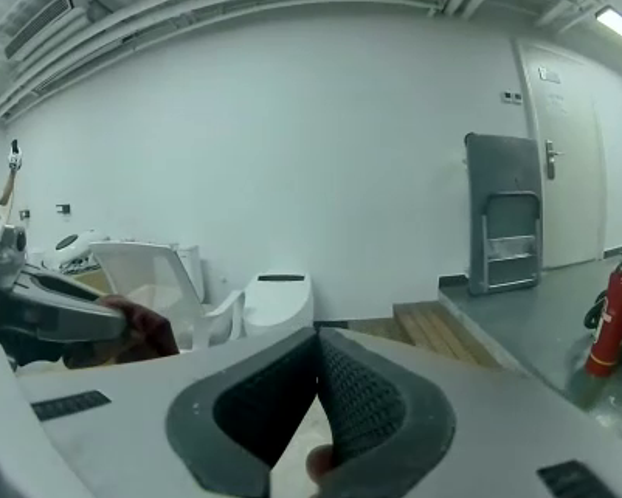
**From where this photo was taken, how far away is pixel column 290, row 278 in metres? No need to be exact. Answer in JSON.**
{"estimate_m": 1.5}

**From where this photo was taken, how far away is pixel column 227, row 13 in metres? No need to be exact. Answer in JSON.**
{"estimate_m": 1.2}

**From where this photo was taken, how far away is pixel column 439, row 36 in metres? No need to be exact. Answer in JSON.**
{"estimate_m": 1.3}

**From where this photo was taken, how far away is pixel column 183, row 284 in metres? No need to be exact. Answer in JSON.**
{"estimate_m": 0.8}

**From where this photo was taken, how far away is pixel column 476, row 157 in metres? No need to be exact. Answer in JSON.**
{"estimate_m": 1.3}

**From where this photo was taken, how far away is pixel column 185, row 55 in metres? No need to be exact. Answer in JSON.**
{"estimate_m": 1.4}

